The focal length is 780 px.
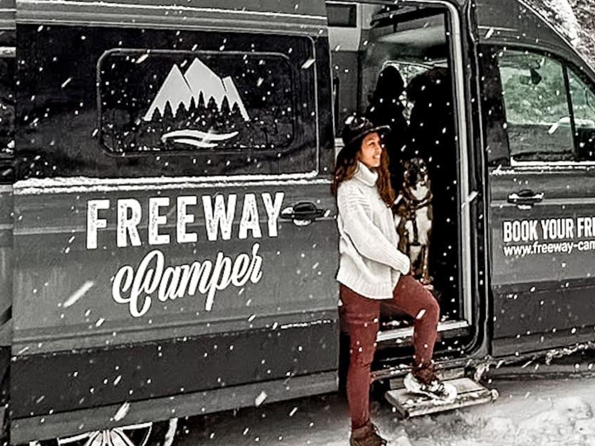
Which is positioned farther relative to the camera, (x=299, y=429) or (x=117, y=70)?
(x=299, y=429)

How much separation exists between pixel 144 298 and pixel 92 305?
0.23 m

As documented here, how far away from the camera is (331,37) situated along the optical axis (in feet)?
20.9

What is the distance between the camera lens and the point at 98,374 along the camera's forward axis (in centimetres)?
366

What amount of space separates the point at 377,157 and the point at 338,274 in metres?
0.63

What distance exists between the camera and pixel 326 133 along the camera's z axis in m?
4.01

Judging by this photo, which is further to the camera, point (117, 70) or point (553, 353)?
point (553, 353)

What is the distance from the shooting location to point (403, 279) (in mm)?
4325

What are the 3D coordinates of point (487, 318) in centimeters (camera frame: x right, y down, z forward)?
(112, 55, 460)

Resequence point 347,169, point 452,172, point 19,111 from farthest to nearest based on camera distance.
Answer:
point 452,172
point 347,169
point 19,111

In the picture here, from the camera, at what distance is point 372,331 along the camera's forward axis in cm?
410

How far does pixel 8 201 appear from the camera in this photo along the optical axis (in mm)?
3505

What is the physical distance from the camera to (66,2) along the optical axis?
3438 millimetres

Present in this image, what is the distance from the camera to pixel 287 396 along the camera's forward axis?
13.5 ft

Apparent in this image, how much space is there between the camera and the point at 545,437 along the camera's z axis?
13.7ft

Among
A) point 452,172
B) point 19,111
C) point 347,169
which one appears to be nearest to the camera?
point 19,111

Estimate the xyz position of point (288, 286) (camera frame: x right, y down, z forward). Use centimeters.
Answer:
(-4, 31, 396)

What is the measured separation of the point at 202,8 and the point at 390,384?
2.32 m

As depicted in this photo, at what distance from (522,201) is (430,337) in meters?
0.97

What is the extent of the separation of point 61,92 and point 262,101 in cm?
94

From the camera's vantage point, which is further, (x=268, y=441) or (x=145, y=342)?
(x=268, y=441)

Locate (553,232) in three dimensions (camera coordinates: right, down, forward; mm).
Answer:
(1545, 56, 4653)

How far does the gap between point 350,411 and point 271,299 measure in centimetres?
86
